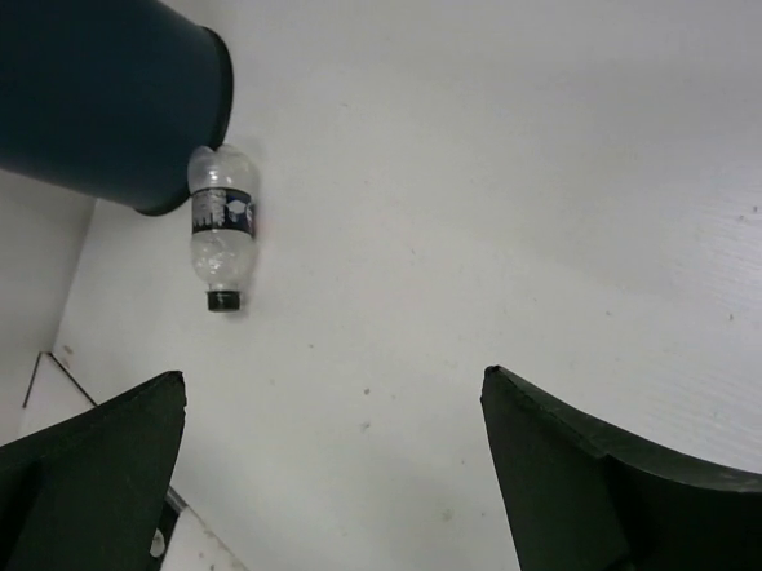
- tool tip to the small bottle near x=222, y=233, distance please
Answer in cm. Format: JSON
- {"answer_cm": 34.2}
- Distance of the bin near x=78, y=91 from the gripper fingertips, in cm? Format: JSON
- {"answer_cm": 42.8}
